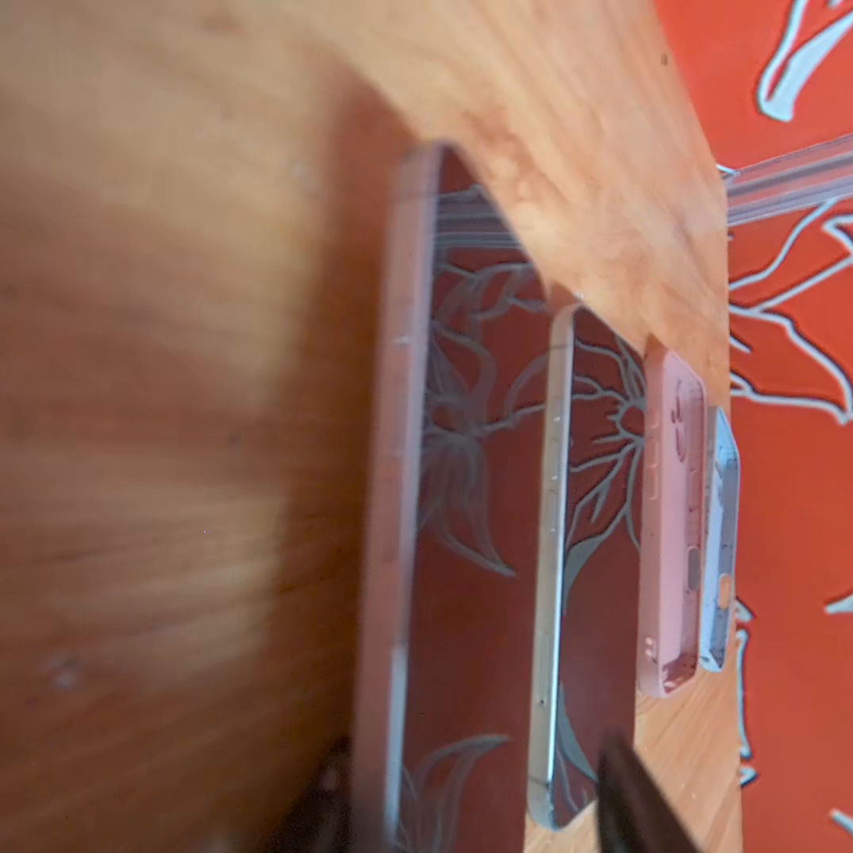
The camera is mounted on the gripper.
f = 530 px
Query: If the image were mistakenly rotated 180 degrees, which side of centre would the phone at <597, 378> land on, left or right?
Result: Left.
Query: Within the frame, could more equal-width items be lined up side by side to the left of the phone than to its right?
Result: Yes.
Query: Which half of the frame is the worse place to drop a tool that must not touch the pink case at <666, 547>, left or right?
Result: Right.
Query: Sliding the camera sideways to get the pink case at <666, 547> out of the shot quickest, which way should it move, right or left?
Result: Left.
